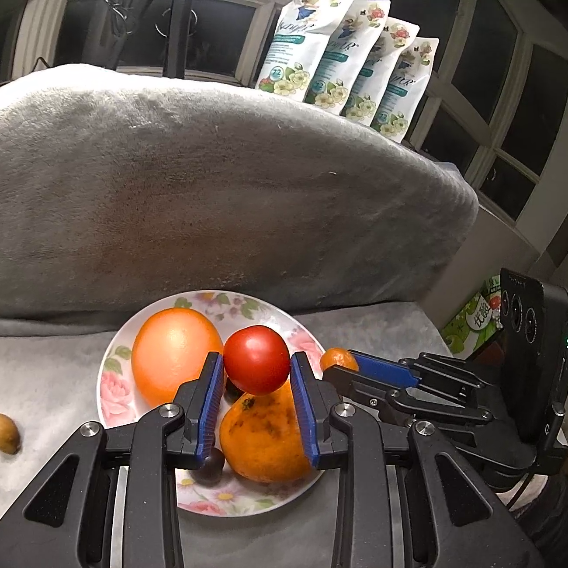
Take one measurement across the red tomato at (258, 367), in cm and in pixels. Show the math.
True size ≈ 3.1 cm
Edge pixels: (247, 327), (266, 393)
Size in the image = √((266 − 247)² + (393 − 327)²) = 69 px
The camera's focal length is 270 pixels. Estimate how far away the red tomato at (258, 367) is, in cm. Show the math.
Distance = focal length × true size / size in the image = 270 × 3.1 / 69 = 12.1 cm
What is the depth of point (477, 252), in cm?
38.4
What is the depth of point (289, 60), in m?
0.25
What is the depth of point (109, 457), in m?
0.06
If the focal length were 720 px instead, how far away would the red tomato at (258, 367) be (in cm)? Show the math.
Distance = focal length × true size / size in the image = 720 × 3.1 / 69 = 32.3 cm
